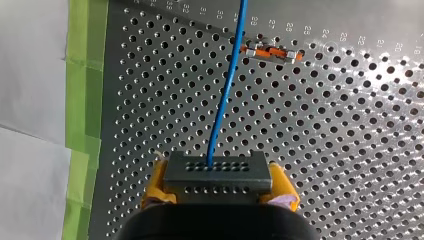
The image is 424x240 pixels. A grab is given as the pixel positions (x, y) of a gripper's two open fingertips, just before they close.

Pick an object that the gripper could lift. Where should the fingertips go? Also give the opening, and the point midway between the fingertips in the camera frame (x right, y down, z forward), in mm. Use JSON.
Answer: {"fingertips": [[267, 73], [276, 30]], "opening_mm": 31, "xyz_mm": [43, -55, 220]}

